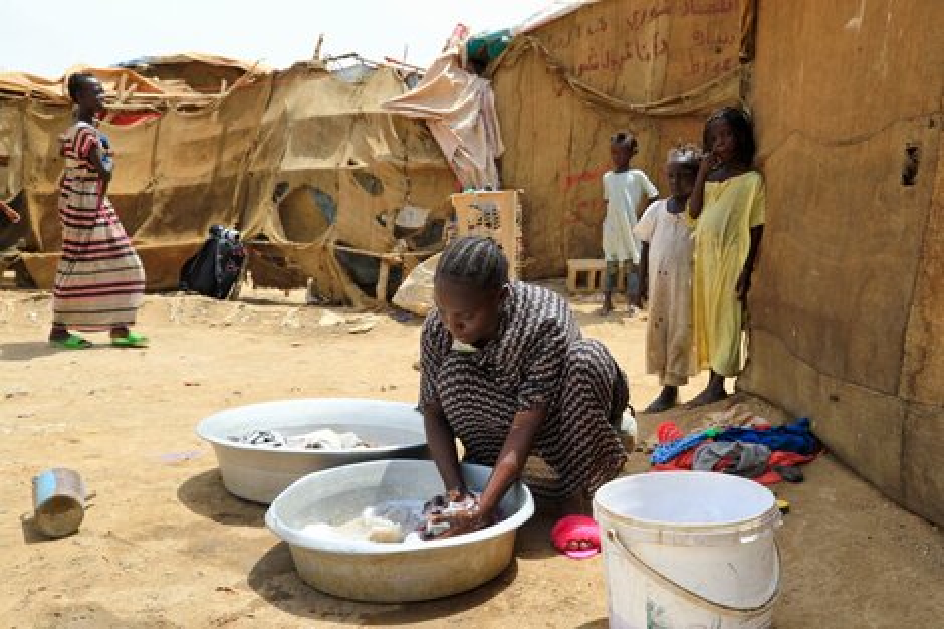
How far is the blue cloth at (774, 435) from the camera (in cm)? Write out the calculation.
Endpoints: (713, 439), (819, 439)
Physical span ≈ 36.8 cm
Apparent span = 819 - 713 = 106 px
Focal length ≈ 840 px
Distance from the camera = focal length · physical span / apparent span = 840 · 36.8 / 106 = 291.6 cm
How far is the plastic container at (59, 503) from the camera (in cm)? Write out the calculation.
Endpoints: (59, 467), (59, 538)
Physical span ≈ 21.0 cm
Apparent span = 538 - 467 = 71 px
Distance from the camera = focal length · physical span / apparent span = 840 · 21.0 / 71 = 248.5 cm
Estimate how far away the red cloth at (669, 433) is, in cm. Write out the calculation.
Endpoints: (655, 433), (683, 433)
Physical span ≈ 11.3 cm
Apparent span = 683 - 655 = 28 px
Distance from the camera = focal length · physical span / apparent span = 840 · 11.3 / 28 = 339.0 cm
